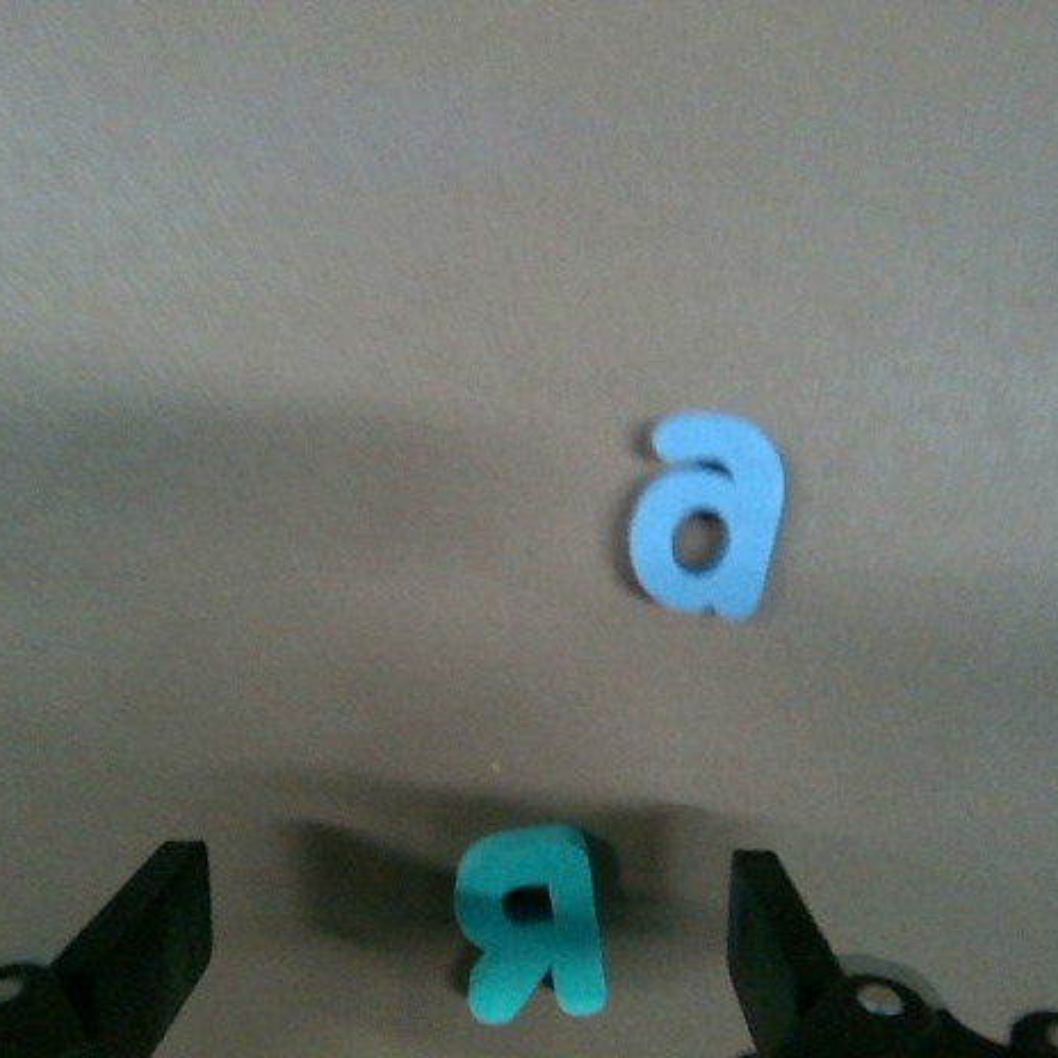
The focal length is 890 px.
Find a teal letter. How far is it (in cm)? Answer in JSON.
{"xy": [527, 945], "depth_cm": 16.0}
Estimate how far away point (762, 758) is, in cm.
16.0
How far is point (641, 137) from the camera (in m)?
0.14
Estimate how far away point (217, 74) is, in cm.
14.5
